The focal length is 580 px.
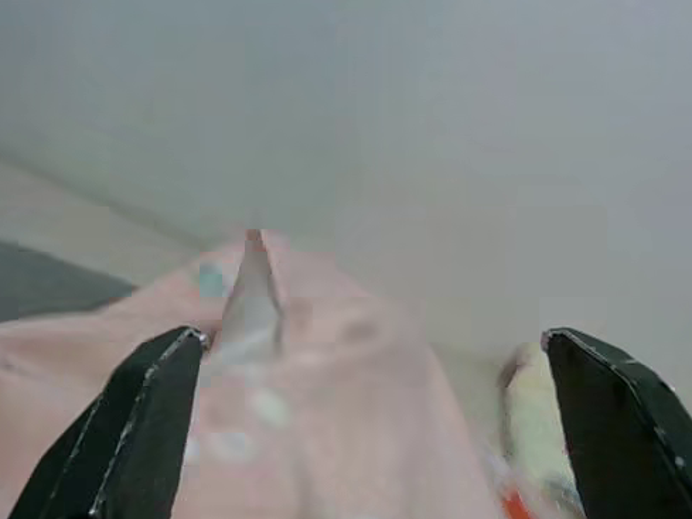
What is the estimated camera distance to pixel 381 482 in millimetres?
191

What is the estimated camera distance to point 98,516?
0.065 m

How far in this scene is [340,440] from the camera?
20.1cm

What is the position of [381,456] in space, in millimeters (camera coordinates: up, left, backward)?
(-69, -12, -201)

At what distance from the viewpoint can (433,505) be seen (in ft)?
0.621

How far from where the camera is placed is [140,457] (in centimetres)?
7.4

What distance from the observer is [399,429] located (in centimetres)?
21.6

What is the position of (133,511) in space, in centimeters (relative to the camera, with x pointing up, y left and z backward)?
(-3.3, 2.8, -7.4)

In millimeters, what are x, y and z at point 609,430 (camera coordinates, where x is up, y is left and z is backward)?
(-26, -40, -87)

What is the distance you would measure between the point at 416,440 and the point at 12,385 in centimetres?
13.5

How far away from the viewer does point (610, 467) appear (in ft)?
0.279

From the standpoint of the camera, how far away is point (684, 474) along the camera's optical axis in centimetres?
7.1

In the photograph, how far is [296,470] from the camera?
0.593 feet
